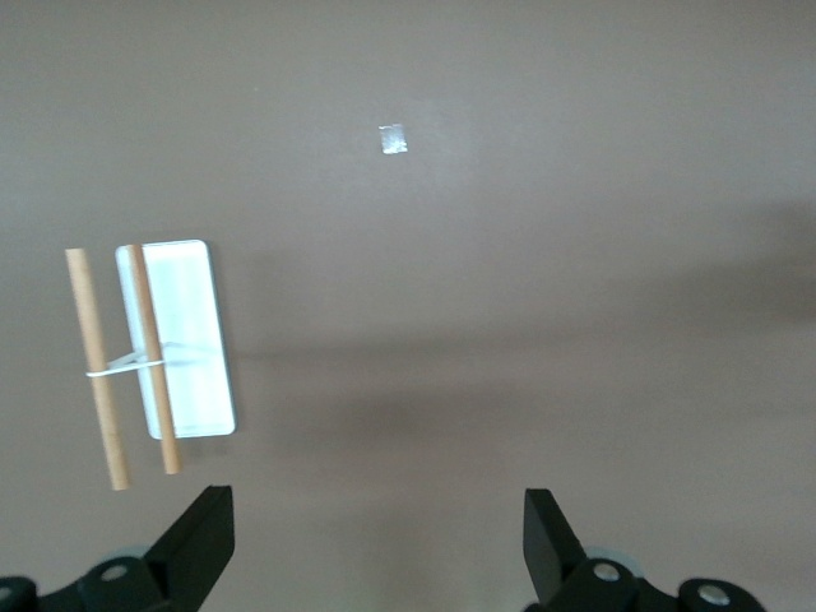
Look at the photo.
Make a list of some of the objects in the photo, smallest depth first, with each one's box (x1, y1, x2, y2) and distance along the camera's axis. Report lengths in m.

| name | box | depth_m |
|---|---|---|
| wooden dowel | [66, 249, 130, 491] | 0.449 |
| wooden dowel | [127, 245, 181, 474] | 0.503 |
| white rectangular plate | [116, 240, 235, 440] | 0.576 |

